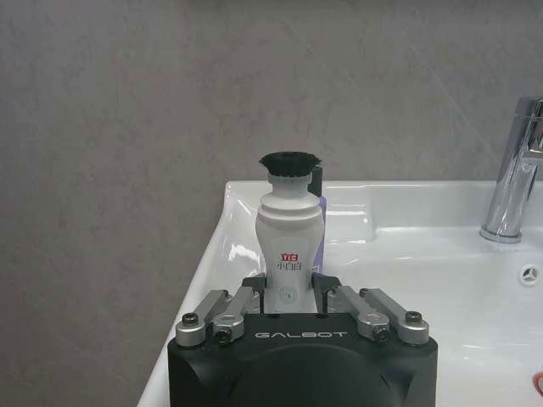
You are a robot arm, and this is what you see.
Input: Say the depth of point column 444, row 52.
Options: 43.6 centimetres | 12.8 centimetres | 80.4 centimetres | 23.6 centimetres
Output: 43.6 centimetres
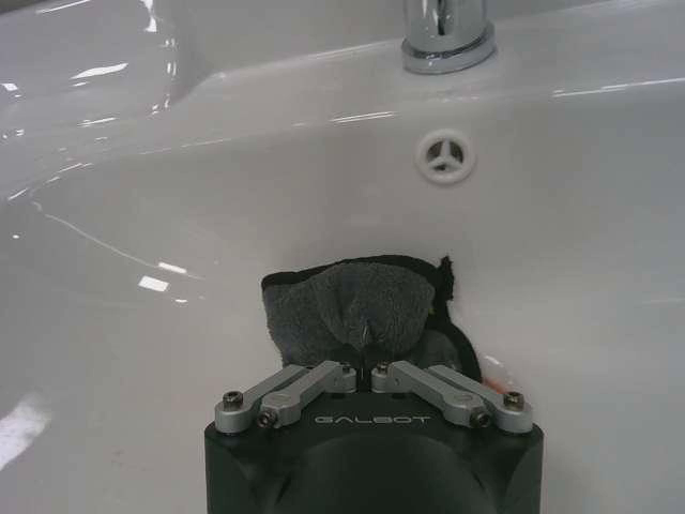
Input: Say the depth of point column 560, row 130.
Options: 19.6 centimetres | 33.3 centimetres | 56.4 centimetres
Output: 19.6 centimetres
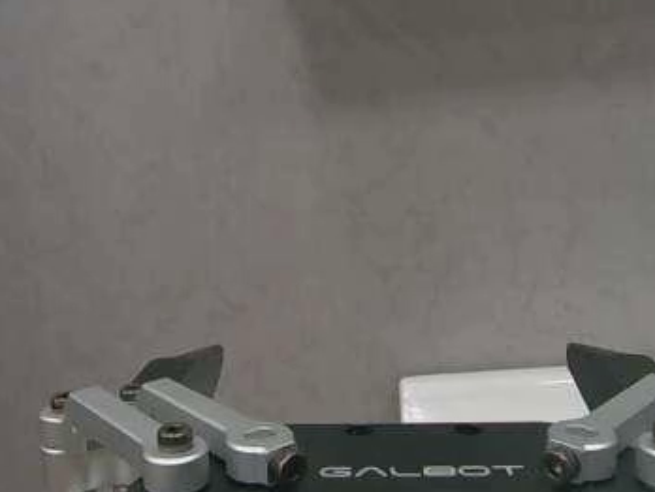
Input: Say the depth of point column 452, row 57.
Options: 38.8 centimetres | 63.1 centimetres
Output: 63.1 centimetres
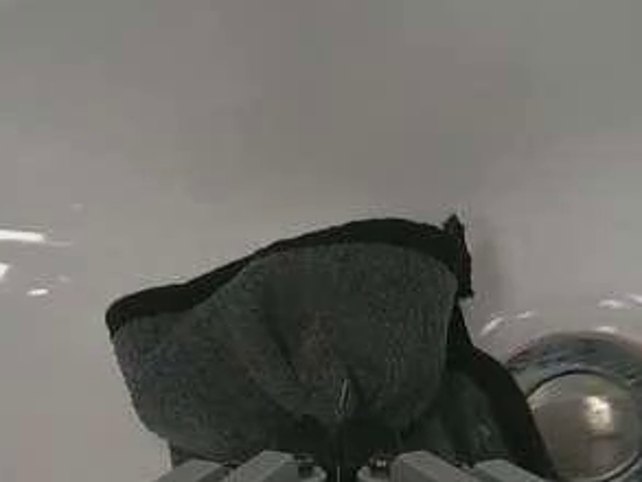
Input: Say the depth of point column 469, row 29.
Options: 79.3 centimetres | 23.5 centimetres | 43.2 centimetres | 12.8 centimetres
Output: 23.5 centimetres
